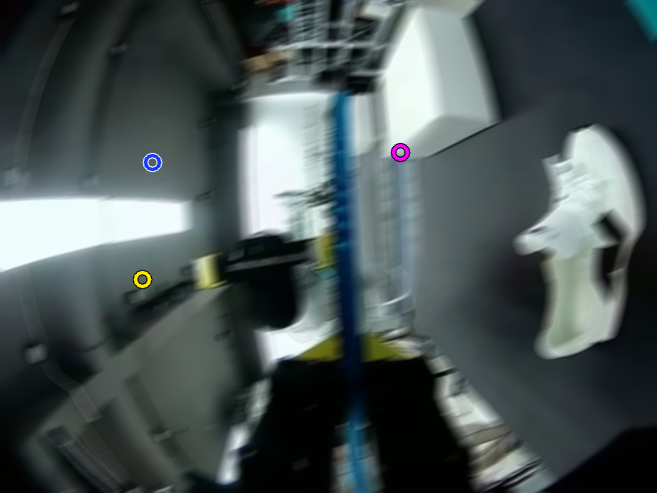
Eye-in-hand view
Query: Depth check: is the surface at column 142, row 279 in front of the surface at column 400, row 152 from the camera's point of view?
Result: No.
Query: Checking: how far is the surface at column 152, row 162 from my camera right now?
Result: 9 feet.
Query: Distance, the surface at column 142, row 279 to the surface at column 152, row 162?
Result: 5 feet.
